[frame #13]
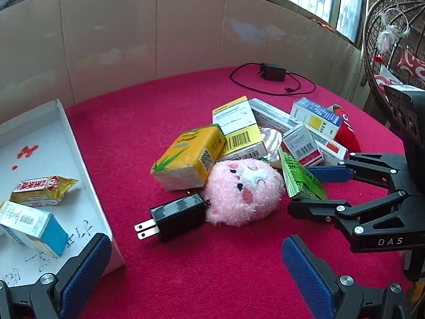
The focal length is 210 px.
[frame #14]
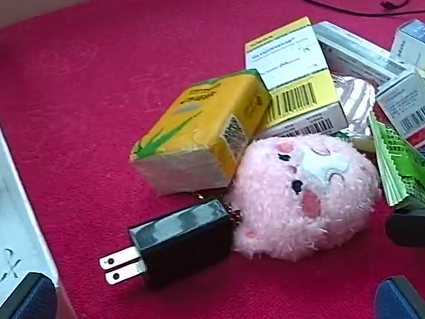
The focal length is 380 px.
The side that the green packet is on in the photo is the right.
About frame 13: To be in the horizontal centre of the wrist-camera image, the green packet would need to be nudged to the left.
